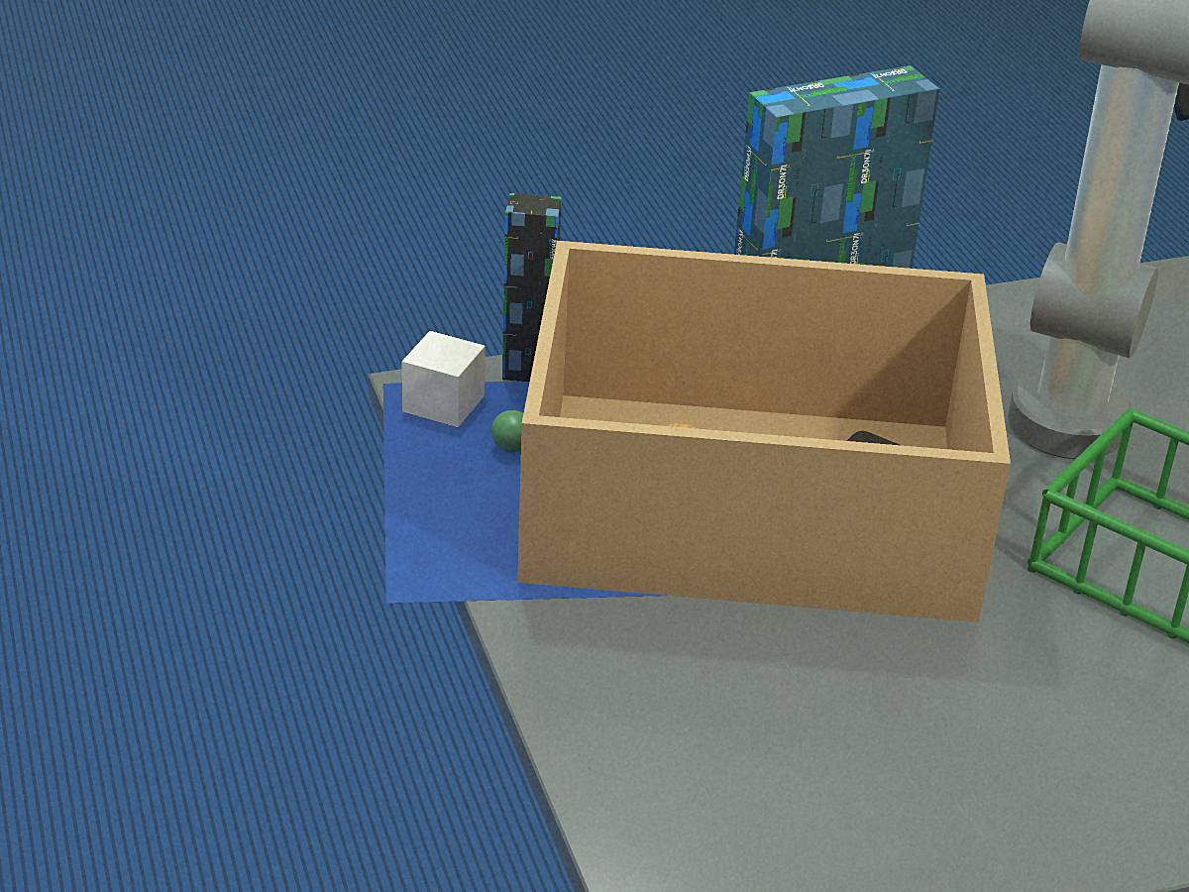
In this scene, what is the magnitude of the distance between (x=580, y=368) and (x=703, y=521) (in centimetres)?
31.8

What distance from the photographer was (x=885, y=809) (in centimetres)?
157.7

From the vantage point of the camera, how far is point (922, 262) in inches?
150.12

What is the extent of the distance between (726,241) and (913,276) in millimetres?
1961

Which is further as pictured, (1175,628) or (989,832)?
(1175,628)

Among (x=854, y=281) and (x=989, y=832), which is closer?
(x=989, y=832)

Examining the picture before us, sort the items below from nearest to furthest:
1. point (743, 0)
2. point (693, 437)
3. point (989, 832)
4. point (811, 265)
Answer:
1. point (989, 832)
2. point (693, 437)
3. point (811, 265)
4. point (743, 0)

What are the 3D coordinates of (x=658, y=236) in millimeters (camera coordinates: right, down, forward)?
(120, -395, 3849)

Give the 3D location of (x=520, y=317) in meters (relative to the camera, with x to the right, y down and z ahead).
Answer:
(-0.072, -0.125, 1.986)

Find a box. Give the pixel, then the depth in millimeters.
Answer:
(837, 168), 1955 millimeters

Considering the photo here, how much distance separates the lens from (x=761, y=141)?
6.322 feet

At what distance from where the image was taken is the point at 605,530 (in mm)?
1737

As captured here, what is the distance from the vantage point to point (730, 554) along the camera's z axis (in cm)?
174.0

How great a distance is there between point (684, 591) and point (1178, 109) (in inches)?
34.05

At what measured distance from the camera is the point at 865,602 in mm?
1759

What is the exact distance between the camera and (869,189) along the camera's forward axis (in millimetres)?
1987

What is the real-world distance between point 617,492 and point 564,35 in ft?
9.843

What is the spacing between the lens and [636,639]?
5.657 ft
